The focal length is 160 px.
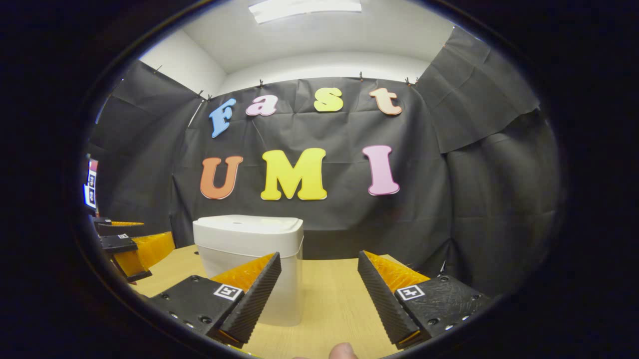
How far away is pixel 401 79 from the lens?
2.782ft

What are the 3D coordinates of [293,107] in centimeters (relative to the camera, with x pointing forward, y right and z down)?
(90.8, -18.4, -56.7)

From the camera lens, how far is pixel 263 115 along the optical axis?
35.68 inches

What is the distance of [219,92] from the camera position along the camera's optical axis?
120.9cm

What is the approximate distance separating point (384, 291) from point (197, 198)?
1102 millimetres

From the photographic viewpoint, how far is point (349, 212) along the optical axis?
75.0 cm

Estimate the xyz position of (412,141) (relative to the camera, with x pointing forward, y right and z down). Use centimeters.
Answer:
(74.5, 50.0, -27.0)

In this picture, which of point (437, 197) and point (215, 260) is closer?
point (215, 260)

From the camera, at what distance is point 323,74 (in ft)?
3.351

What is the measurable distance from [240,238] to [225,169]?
0.803 metres

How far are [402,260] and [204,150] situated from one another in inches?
57.40

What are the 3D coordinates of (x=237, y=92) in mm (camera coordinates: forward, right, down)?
(1002, -721, -889)

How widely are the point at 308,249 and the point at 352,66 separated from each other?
1.621 m

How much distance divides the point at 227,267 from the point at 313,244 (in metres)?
0.581

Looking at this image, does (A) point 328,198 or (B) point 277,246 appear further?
(A) point 328,198

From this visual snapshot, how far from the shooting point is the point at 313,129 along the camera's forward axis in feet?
2.831

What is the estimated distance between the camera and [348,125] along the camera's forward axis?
85.8 cm

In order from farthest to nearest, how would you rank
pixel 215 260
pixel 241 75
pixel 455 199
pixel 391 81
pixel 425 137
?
pixel 241 75
pixel 391 81
pixel 425 137
pixel 455 199
pixel 215 260

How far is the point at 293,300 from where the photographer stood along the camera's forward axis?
20.9 cm

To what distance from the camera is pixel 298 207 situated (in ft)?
2.590

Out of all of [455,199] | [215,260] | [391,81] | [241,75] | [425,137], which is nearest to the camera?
[215,260]

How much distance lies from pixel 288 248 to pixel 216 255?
12.6 cm
